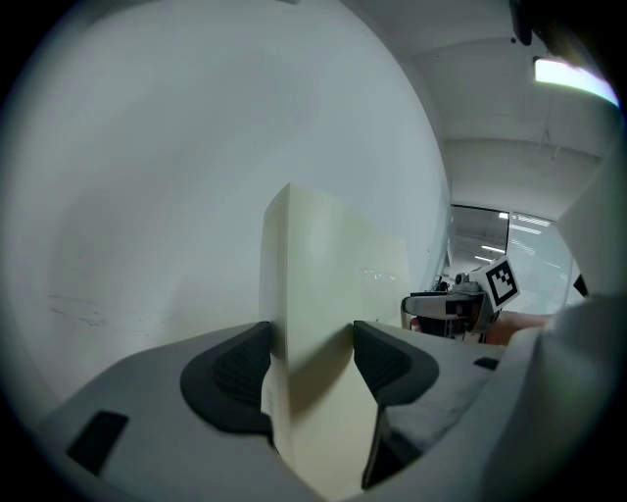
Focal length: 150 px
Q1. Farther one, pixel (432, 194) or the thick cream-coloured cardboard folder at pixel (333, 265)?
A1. Pixel (432, 194)

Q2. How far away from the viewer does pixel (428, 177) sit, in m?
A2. ~0.941 m

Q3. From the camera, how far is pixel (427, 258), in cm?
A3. ~134.4 cm

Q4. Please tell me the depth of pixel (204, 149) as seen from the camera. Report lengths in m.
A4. ~0.204 m

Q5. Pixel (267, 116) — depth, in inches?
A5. ~9.9 in

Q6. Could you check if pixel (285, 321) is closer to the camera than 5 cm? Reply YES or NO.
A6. NO

